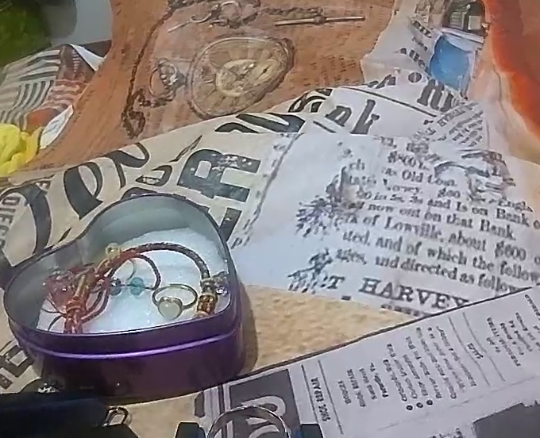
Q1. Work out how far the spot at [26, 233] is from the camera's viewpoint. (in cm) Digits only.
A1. 29.8

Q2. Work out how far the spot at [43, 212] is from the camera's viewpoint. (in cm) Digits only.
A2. 30.8

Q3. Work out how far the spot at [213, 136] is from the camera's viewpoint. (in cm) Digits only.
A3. 29.6

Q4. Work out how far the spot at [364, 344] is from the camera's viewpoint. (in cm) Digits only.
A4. 18.7

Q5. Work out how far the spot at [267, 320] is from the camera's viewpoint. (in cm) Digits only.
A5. 20.6

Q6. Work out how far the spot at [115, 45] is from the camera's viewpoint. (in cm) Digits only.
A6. 64.2

